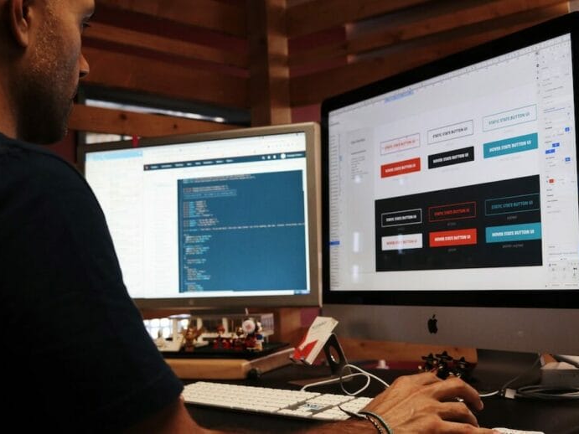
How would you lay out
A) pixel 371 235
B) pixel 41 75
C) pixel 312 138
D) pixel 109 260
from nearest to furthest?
pixel 109 260, pixel 41 75, pixel 371 235, pixel 312 138

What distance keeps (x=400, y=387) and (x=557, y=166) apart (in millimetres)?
446

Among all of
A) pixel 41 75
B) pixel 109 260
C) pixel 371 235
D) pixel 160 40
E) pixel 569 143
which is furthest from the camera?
pixel 160 40

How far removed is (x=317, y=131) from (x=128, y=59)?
1147mm

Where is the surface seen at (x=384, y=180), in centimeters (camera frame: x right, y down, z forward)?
(19, -7, 136)

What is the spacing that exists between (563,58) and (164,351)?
1.12m

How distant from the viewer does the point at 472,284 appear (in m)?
1.17

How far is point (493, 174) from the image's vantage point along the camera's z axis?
1.15 m

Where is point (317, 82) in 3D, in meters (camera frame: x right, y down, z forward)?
(0.11, -0.54, 2.67)

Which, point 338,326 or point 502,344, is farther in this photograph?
point 338,326

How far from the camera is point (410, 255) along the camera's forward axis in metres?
1.29

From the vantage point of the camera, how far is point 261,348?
156 cm

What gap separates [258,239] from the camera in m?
1.66

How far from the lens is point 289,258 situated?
1640mm

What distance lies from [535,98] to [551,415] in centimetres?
50

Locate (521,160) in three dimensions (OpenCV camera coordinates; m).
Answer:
(0.39, -0.09, 1.11)

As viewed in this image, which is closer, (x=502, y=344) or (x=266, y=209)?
(x=502, y=344)

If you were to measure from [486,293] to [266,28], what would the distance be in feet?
5.86

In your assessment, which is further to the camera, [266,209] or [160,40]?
[160,40]

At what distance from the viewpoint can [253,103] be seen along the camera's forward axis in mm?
2673

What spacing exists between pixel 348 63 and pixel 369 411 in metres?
2.14

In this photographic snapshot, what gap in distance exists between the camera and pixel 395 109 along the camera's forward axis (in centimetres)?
134

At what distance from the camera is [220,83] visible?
2.66 meters
